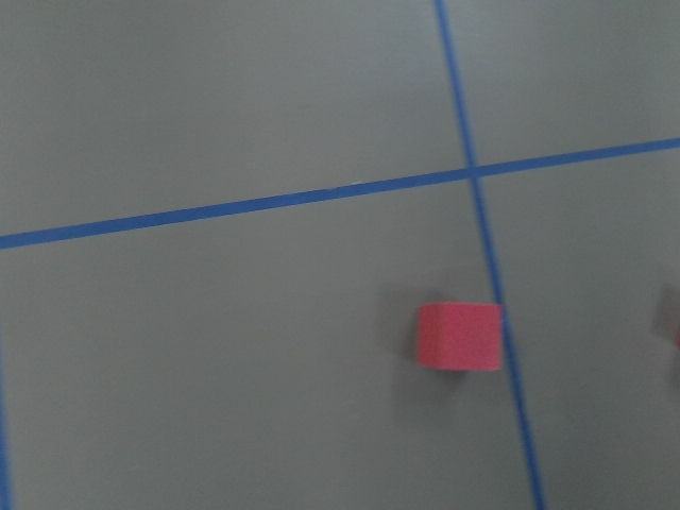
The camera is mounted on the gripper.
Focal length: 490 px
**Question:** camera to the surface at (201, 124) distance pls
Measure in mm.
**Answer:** 410

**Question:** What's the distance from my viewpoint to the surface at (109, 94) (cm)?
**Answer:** 39.7

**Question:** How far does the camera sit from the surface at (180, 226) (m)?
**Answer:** 0.397

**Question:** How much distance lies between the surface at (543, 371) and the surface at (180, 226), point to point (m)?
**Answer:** 0.342

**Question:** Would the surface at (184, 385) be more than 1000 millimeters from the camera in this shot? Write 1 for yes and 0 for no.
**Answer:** 0

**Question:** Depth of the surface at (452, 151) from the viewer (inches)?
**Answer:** 17.9

